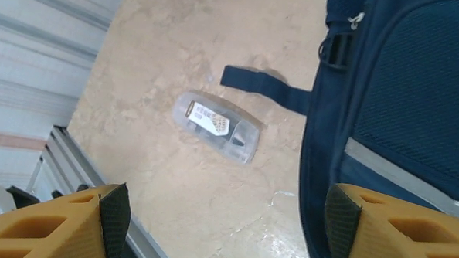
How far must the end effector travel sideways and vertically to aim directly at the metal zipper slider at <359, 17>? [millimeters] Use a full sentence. Aiming the tool tip at the metal zipper slider at <359, 17> without moving forward requires 93 mm to the right and 21 mm up.
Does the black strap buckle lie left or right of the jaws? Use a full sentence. Horizontally, the black strap buckle is offset from the gripper to the right.
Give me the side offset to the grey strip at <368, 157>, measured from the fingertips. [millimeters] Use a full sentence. I need to move sideways to line up with the grey strip at <368, 157>, and the move is 78 mm to the right.
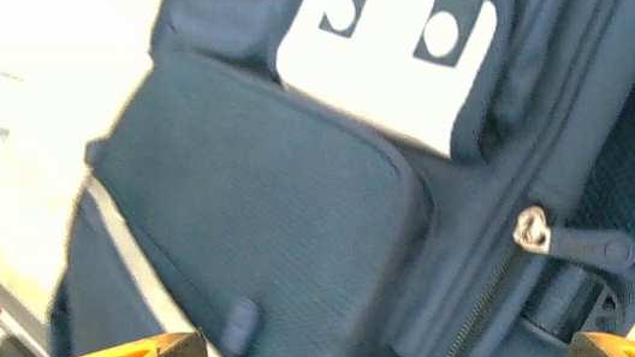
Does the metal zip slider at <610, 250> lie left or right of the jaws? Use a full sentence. Horizontally, the metal zip slider at <610, 250> is offset from the gripper to the right.
